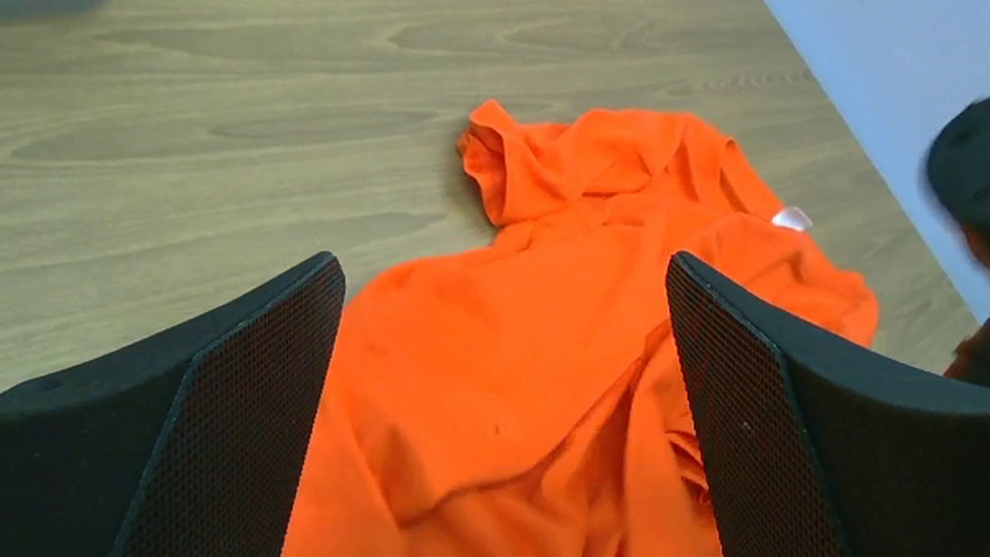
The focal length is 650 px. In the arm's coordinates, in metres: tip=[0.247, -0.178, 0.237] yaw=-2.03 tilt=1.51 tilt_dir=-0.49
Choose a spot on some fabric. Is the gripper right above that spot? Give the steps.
Fabric: at (507, 431)
Going straight down, the gripper lands at: (301, 462)
Offset right in the image: about 0.098 m
Offset up in the image: about 0.019 m
Image right, in the arm's axes = (cos(yaw), sin(yaw)) = (cos(-2.03), sin(-2.03)) = (-0.443, -0.896)
Image up, in the arm's axes = (-sin(yaw), cos(yaw)) = (0.896, -0.443)
Move = offset right * image right + offset up * image up = 0.098 * (-0.443, -0.896) + 0.019 * (0.896, -0.443) = (-0.026, -0.096) m
New position = tip + move = (0.247, -0.178) + (-0.026, -0.096) = (0.221, -0.274) m
Distance to move = sqrt((-0.026)^2 + (-0.096)^2) = 0.099 m
Lined up (within 0.02 m)? 0.099 >= 0.02, so no
